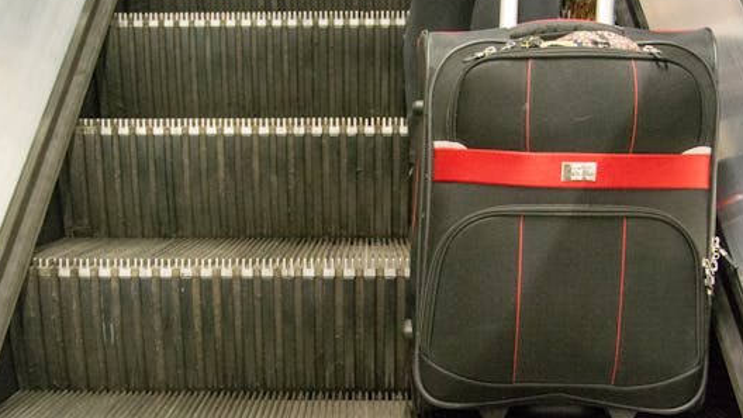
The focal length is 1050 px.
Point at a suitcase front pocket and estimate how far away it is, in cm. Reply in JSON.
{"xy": [564, 297], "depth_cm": 140.6}
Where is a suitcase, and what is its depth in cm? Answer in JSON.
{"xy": [564, 218], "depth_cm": 139.7}
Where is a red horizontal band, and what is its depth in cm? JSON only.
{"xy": [572, 171], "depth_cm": 138.4}
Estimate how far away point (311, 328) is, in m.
1.608
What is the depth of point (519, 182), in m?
1.392
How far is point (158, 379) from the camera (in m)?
1.626
